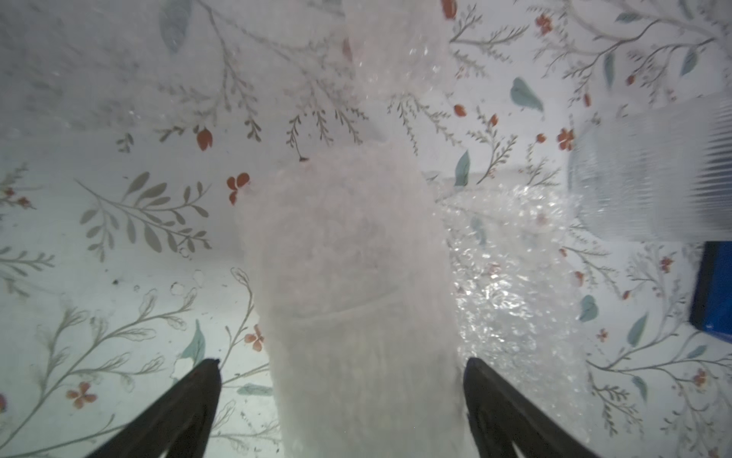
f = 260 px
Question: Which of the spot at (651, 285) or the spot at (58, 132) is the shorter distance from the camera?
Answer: spot at (58, 132)

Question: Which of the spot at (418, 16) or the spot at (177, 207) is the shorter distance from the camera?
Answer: spot at (177, 207)

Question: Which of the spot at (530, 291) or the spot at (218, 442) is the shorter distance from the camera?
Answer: spot at (218, 442)

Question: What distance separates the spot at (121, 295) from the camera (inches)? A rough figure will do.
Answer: 5

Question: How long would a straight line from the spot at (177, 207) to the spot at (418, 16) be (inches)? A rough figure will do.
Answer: 7

